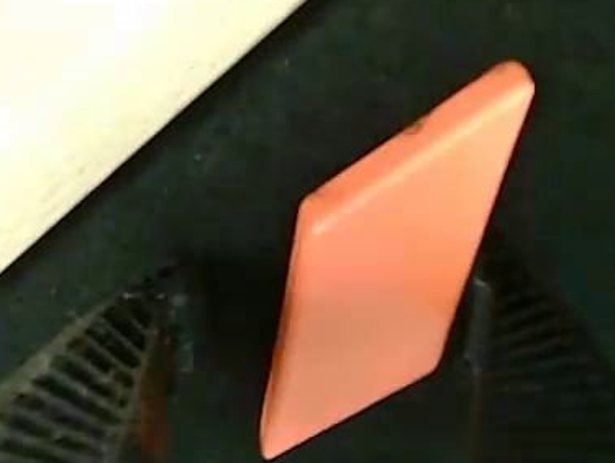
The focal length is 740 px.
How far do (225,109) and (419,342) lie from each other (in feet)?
0.16

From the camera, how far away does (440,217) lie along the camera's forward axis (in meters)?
0.11

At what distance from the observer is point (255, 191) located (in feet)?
0.37

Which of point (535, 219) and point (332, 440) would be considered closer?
point (535, 219)

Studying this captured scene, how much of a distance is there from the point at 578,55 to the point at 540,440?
0.164 ft

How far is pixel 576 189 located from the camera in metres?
0.11

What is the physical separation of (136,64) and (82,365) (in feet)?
0.13

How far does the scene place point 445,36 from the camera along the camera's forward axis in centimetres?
9.9

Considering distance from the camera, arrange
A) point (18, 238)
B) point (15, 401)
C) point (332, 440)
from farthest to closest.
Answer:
point (332, 440)
point (18, 238)
point (15, 401)

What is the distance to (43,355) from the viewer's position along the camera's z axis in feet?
0.33

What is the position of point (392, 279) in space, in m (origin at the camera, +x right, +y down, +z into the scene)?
(0.013, 0.007, 0.113)

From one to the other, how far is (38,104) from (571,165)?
7.7 cm

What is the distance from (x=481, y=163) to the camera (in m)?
0.10

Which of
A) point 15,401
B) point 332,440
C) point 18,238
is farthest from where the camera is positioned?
point 332,440

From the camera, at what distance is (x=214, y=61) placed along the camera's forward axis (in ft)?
0.32

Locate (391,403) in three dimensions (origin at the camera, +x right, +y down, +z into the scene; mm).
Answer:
(15, 30, 137)

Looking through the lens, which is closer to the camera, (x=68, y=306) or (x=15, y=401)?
(x=15, y=401)

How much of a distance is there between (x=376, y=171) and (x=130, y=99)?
3.6cm

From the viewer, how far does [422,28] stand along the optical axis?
3.89 inches

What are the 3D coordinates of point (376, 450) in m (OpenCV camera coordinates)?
(0.013, 0.041, 0.144)

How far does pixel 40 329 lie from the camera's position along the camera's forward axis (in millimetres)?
128

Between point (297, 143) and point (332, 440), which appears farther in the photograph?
point (332, 440)
